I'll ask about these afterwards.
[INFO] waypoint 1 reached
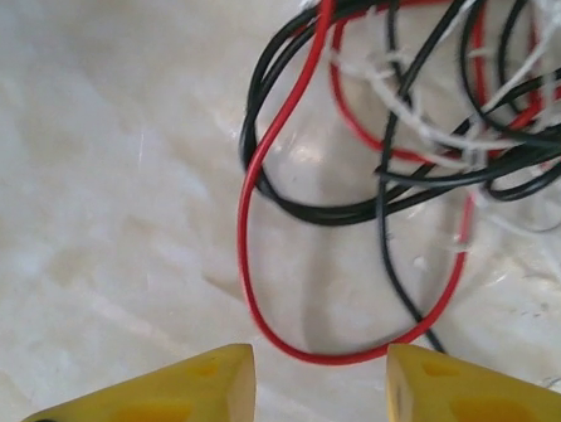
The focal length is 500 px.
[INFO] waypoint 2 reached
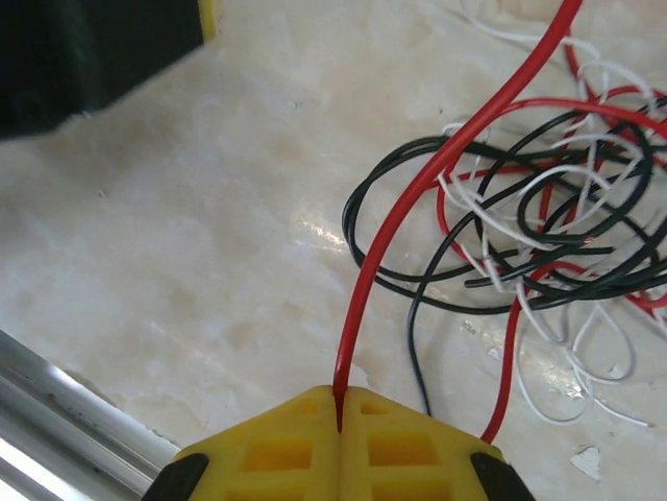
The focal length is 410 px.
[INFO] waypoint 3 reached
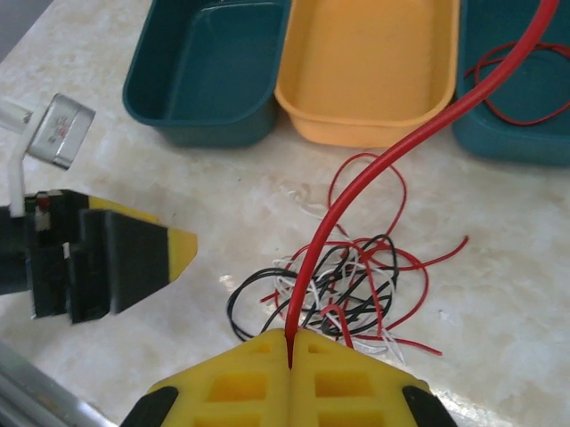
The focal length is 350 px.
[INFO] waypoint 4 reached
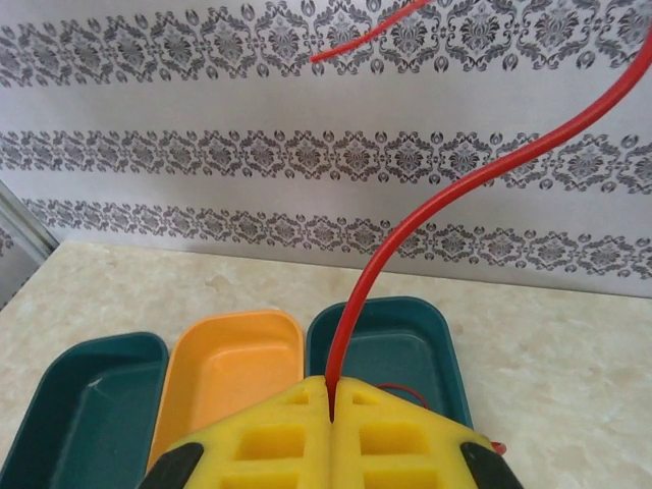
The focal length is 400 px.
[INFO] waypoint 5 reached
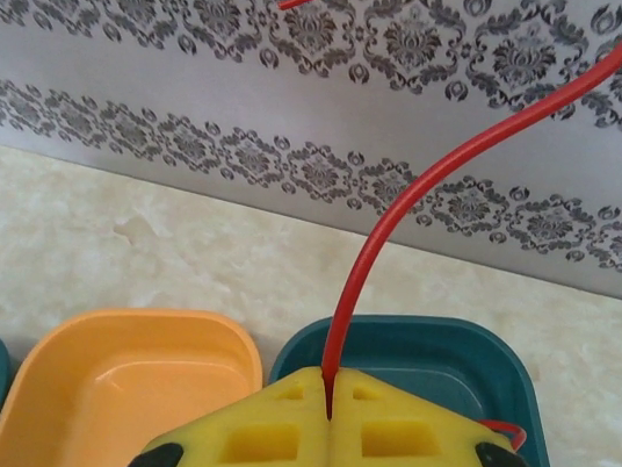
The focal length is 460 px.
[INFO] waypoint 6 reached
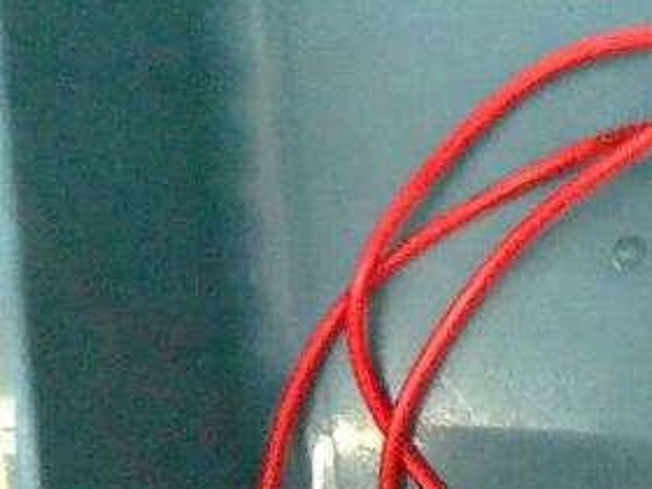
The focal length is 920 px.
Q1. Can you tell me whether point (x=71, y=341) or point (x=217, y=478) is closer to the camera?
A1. Point (x=71, y=341) is closer.

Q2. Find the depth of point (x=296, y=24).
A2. 18.1 centimetres, roughly.

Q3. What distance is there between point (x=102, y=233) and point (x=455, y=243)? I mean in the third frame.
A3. My estimate is 28.7 centimetres.

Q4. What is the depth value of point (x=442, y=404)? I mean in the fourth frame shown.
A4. Maybe 45.5 centimetres.

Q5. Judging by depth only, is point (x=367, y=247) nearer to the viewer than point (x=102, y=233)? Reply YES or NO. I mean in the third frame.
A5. NO

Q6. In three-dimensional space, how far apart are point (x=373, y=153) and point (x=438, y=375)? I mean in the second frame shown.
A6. roughly 10.9 centimetres

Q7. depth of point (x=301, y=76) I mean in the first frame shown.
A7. Around 15.0 centimetres.

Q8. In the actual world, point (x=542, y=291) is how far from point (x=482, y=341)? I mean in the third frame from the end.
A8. About 11.9 centimetres, straight-line.

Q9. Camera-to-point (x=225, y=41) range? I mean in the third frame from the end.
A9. Point (x=225, y=41) sits about 40.4 centimetres away.

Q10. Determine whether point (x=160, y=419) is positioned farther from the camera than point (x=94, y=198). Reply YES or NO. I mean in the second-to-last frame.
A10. NO

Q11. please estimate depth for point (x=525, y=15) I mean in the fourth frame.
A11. 32.4 centimetres.

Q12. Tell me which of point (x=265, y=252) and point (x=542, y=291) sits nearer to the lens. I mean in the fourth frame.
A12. Going with point (x=542, y=291).

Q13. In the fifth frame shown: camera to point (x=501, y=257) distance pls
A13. Depth: 38.1 centimetres.

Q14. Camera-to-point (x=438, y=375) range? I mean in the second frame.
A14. Somewhere near 19.2 centimetres.

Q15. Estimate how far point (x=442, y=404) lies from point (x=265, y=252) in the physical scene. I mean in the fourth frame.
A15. Just about 34.4 centimetres.

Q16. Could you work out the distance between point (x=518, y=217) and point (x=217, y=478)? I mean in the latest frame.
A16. Roughly 7.0 centimetres in a straight line.

